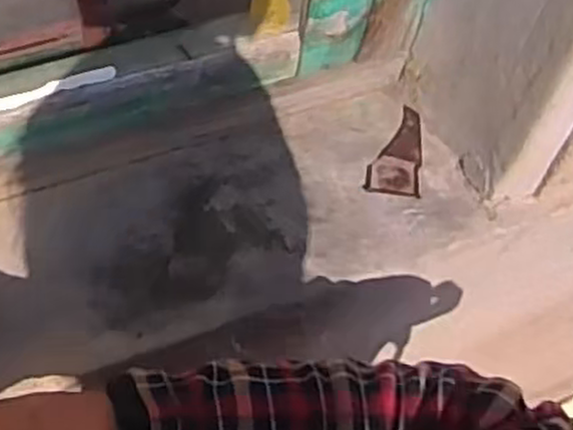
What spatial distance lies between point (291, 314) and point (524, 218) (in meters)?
0.171

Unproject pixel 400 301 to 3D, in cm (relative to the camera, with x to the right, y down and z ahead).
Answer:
(9.5, 7.2, 66.7)

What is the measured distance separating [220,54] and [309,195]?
0.108 meters

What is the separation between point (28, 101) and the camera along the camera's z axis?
41.3 centimetres

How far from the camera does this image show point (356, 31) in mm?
486

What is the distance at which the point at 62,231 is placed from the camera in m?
0.463

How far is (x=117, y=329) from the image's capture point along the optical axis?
43.7cm

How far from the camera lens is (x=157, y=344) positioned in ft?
1.431

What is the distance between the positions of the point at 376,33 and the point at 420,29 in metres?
0.033

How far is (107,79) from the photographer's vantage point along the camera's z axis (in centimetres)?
43.0

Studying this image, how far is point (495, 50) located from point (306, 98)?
13.0 cm

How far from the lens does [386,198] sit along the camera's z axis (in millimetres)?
506

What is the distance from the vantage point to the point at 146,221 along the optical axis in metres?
0.476

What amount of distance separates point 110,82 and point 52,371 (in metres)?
0.167

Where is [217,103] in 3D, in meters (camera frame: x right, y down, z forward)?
(-0.044, -0.072, 0.488)

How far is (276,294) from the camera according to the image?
464 mm

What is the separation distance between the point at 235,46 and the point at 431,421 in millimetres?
240

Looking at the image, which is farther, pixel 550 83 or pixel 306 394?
pixel 550 83

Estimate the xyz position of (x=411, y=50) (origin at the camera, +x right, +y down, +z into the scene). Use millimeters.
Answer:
(83, -112, 527)

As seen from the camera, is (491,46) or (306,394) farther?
(491,46)
